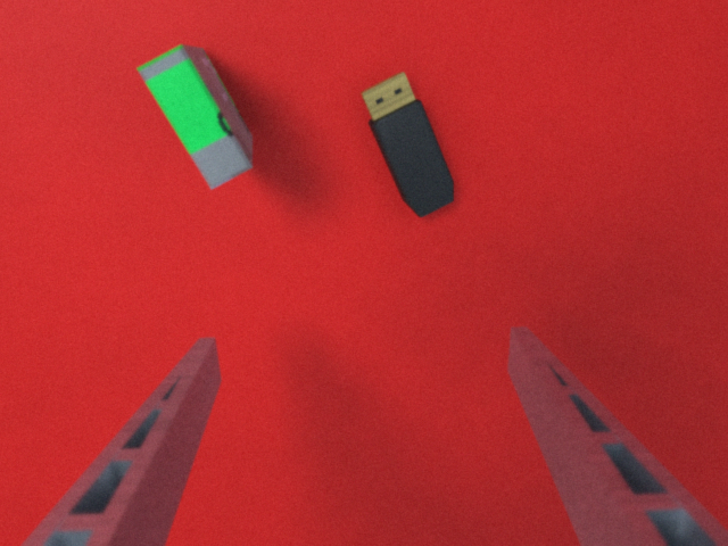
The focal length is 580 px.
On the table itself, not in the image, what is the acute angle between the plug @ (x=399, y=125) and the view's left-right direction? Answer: Around 65 degrees
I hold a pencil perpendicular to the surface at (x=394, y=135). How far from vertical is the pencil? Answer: Around 0 degrees
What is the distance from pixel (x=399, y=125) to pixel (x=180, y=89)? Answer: Around 0.074 m
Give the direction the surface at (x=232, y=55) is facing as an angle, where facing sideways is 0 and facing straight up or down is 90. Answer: Around 90 degrees
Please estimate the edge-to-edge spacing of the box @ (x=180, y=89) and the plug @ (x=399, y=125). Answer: Around 0.035 m
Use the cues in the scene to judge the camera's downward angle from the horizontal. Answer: Around 67 degrees
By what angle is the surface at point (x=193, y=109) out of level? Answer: Around 0 degrees
